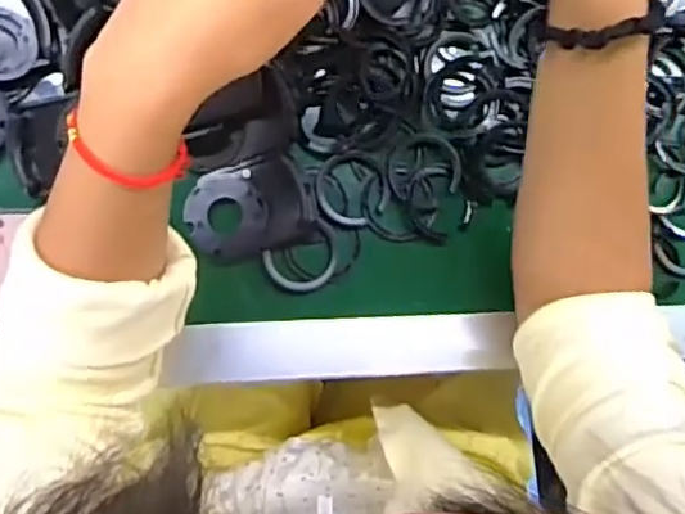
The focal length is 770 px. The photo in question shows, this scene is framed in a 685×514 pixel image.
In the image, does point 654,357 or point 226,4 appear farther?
point 654,357

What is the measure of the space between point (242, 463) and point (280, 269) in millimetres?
196

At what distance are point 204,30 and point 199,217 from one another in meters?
0.21

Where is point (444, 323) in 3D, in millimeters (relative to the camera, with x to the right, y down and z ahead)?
(81, 53, 614)

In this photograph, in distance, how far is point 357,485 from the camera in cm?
59.9

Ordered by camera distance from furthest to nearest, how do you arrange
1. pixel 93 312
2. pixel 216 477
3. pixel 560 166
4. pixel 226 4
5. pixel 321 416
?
pixel 321 416 → pixel 216 477 → pixel 560 166 → pixel 93 312 → pixel 226 4

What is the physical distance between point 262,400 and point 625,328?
305mm

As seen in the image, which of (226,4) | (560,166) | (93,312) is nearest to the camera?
(226,4)

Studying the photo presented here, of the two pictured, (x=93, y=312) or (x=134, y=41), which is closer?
(x=134, y=41)

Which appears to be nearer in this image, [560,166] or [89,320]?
[89,320]

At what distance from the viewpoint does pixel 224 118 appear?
47.9 cm

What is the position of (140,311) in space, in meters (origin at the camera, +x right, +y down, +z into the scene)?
(-0.099, 0.027, 0.377)

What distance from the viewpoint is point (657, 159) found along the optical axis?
0.55 m

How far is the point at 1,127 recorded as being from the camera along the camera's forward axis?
0.48m

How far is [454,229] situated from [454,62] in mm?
115

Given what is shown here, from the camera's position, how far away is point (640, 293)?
0.45 meters

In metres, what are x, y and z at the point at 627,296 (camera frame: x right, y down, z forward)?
(0.166, 0.023, 0.448)

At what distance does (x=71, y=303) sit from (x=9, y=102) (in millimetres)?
181

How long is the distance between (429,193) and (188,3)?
25.9cm

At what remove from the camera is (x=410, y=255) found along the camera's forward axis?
522mm

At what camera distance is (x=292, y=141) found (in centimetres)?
50.8

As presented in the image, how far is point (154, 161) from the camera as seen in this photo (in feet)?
1.07

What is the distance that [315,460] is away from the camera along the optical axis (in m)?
0.61
